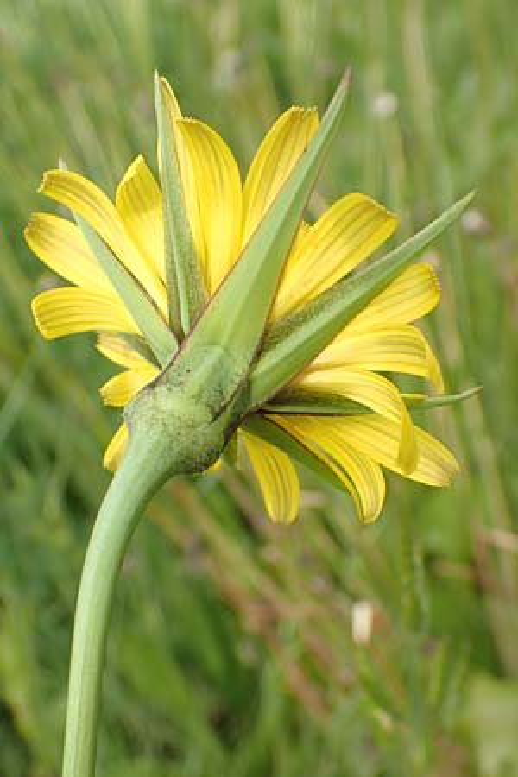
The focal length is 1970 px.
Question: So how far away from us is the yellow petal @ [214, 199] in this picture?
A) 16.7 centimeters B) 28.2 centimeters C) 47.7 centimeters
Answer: A) 16.7 centimeters

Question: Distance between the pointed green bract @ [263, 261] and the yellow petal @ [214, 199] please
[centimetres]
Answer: 1.1 centimeters

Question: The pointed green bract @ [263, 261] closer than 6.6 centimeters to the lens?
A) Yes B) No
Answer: B) No

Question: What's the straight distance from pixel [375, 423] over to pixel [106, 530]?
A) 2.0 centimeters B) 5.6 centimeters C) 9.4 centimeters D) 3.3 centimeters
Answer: D) 3.3 centimeters

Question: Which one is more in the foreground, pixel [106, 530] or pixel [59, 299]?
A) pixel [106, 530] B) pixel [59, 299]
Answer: A) pixel [106, 530]

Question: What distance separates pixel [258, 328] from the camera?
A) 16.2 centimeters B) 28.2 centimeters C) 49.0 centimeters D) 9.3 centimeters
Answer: A) 16.2 centimeters

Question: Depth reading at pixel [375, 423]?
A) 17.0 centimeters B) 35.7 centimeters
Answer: A) 17.0 centimeters

